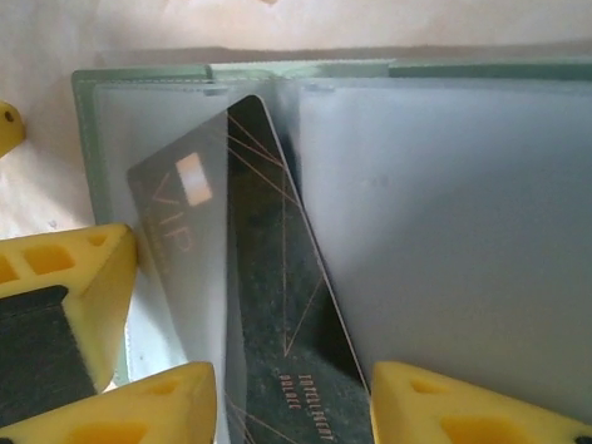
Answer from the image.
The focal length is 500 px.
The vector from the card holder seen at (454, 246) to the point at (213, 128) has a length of 5.8 centimetres.
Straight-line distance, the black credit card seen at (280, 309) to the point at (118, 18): 9.0 centimetres.
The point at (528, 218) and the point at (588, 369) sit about 2.5 centimetres from each other.
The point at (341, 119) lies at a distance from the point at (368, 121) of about 0.6 centimetres.
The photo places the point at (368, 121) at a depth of 9.0 centimetres.
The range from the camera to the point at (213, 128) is 11.0 centimetres.
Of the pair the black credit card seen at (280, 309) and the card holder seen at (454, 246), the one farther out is the black credit card.
